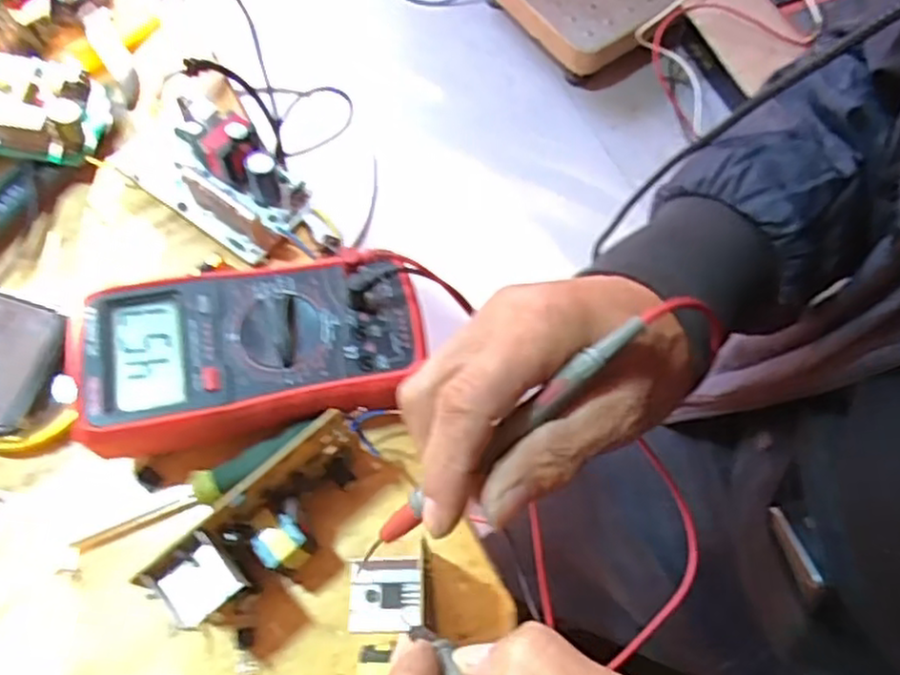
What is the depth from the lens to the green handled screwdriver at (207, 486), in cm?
37.6
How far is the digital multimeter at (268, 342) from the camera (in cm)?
39.2
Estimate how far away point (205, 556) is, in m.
0.331
